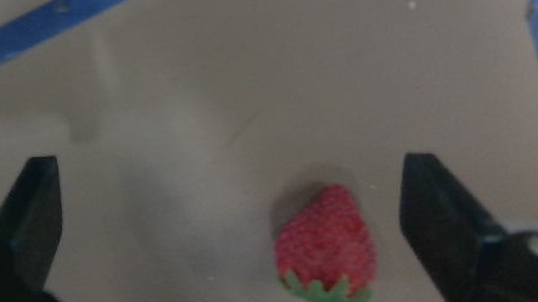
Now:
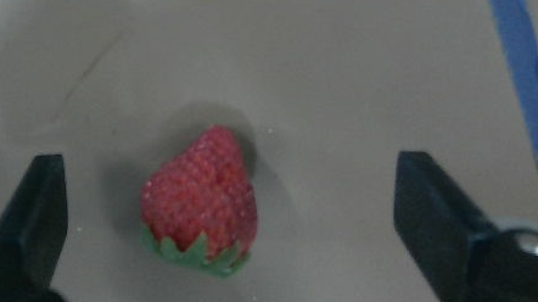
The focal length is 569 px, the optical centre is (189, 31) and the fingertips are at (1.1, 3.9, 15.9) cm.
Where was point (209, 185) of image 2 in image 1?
[345, 236]
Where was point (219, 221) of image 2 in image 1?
[358, 265]
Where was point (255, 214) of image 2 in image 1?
[375, 257]
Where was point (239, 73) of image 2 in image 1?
[350, 139]
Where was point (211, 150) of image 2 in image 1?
[338, 206]
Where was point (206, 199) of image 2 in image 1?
[344, 247]
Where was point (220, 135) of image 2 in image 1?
[341, 193]
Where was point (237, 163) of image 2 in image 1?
[360, 214]
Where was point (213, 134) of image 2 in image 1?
[334, 192]
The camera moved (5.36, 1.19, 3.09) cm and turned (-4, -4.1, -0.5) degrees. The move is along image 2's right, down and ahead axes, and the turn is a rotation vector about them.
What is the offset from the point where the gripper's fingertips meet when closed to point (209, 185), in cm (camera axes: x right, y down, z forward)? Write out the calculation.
Same point in image 1: (345, 236)
Lens distortion: small
With the camera's turn undone = (345, 236) rotated by (4, 4.1, 0.5) degrees = (384, 198)
Shift in x = 384 − 209 = 175 px
Pixels from centre = 384 − 189 = 195 px
Depth = (focal length × move right − pixels from centre × move ahead) / shift = (569 × 5.36 − 195 × 3.09) / 175 = (3049.84 − 602.55) / 175 = 2447.29 / 175 = 14.0 cm
Right of the camera = (x − centre x) × depth / focal length = (209 − 189) × 14.0 / 569 = 0.5 cm
Down from the camera = (y − centre y) × depth / focal length = (185 − 31) × 14.0 / 569 = 3.8 cm
Offset = (right, down, depth) − fingertips = (0.5, 3.8, 14.0) − (1.1, 3.9, 15.9) = (-0.6, -0.1, -1.9) cm
Between the fingers? yes
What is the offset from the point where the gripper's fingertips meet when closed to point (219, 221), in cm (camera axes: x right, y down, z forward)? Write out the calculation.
Same point in image 1: (358, 265)
Lens distortion: small
With the camera's turn undone = (358, 265) rotated by (4, 4.1, 0.5) degrees = (396, 226)
Shift in x = 396 − 219 = 177 px
Pixels from centre = 396 − 189 = 207 px
Depth = (focal length × move right − pixels from centre × move ahead) / shift = (569 × 5.36 − 207 × 3.09) / 177 = (3049.84 − 639.63) / 177 = 2410.21 / 177 = 13.6 cm
Right of the camera = (x − centre x) × depth / focal length = (219 − 189) × 13.6 / 569 = 0.7 cm
Down from the camera = (y − centre y) × depth / focal length = (221 − 31) × 13.6 / 569 = 4.5 cm
Offset = (right, down, depth) − fingertips = (0.7, 4.5, 13.6) − (1.1, 3.9, 15.9) = (-0.4, 0.6, -2.3) cm
Between the fingers? yes
